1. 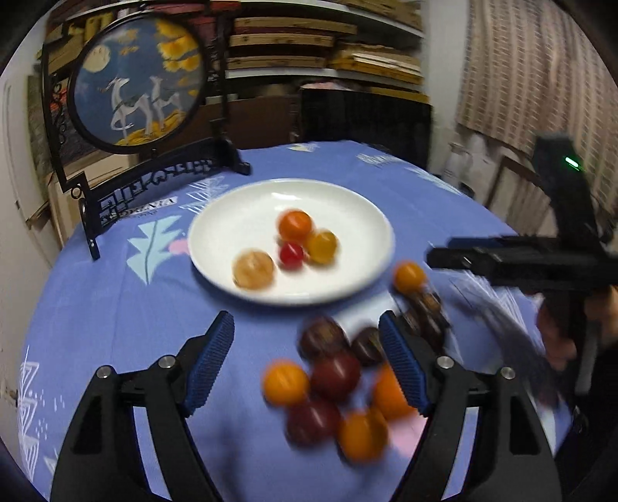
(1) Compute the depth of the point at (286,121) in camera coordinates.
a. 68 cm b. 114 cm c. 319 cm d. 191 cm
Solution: b
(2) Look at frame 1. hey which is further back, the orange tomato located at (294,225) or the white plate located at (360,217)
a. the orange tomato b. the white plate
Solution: b
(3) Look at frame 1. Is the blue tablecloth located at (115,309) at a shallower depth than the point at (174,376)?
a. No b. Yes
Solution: a
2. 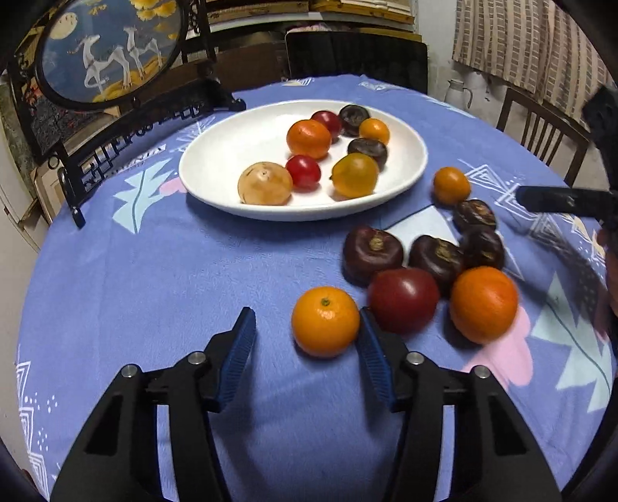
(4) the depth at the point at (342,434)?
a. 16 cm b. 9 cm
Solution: b
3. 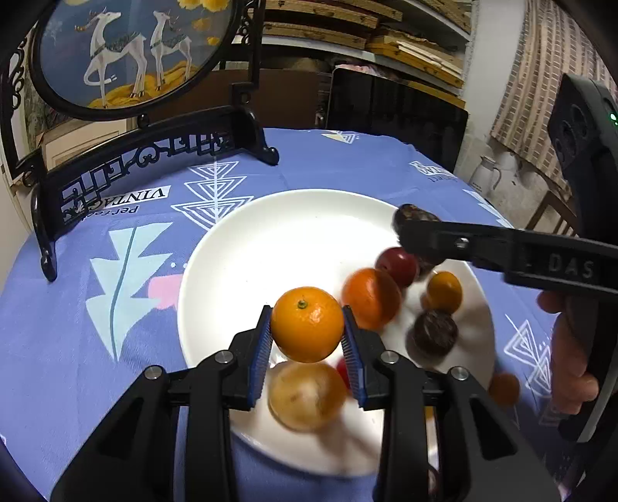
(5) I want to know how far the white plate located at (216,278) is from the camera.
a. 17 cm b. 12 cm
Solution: a
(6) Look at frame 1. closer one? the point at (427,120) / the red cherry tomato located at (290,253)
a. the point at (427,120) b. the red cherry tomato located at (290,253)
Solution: b
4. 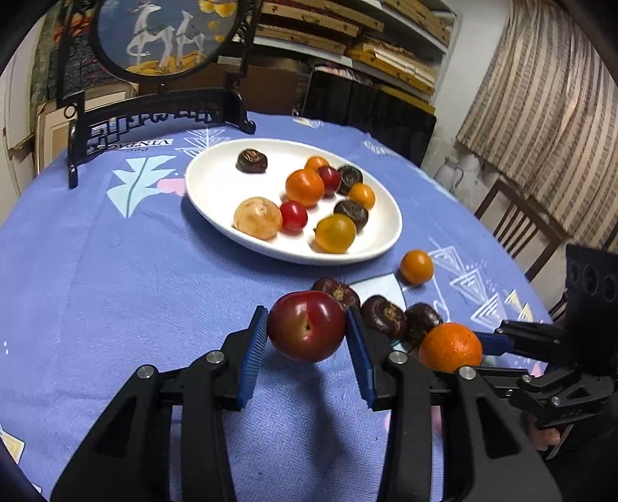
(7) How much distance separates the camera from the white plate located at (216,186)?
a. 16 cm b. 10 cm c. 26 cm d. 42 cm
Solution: c
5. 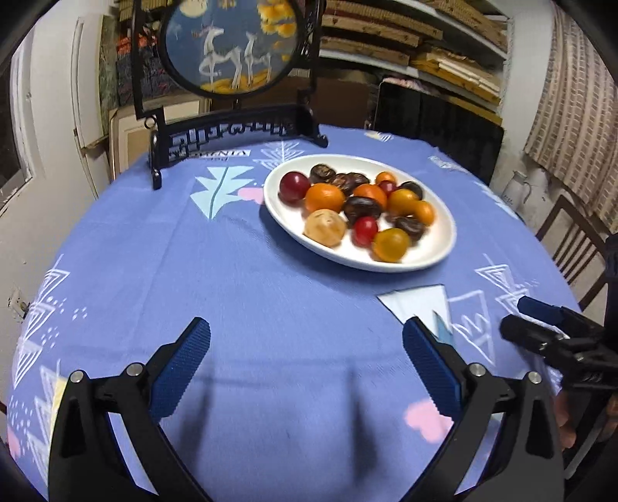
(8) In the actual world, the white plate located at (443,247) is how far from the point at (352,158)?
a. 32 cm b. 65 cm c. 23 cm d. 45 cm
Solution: c
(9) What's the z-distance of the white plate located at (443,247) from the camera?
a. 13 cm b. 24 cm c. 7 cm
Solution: b
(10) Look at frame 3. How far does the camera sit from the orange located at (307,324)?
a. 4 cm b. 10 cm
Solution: b
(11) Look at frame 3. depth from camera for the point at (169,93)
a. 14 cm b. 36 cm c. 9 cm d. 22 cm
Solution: d
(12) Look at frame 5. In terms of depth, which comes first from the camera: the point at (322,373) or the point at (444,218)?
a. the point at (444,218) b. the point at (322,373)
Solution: b
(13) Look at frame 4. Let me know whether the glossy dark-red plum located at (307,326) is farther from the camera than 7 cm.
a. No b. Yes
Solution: b
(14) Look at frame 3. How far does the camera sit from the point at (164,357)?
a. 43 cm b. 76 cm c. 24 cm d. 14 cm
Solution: d
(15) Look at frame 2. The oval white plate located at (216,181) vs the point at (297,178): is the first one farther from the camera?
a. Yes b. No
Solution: a
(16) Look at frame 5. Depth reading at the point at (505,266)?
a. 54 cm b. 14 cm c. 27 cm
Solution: c
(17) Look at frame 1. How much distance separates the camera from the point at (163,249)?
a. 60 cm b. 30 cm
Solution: b
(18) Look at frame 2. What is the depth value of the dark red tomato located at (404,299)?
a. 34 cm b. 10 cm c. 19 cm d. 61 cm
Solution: b
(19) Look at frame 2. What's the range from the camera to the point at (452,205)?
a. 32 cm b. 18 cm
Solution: b
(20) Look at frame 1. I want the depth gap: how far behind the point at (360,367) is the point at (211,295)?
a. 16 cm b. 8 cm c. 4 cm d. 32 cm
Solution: b
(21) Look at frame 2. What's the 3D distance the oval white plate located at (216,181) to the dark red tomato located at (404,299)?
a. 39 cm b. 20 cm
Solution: b
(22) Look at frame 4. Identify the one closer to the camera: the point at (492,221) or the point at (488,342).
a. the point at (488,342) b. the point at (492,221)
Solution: a
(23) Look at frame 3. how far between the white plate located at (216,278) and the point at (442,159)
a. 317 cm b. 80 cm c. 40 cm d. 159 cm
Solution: d
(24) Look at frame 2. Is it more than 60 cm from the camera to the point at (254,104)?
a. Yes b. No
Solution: b
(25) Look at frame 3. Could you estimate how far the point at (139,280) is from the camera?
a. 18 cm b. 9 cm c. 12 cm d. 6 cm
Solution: a
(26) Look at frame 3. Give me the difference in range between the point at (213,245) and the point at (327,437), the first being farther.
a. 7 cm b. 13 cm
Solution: a
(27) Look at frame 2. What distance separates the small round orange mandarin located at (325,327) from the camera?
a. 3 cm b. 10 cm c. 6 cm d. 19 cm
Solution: b
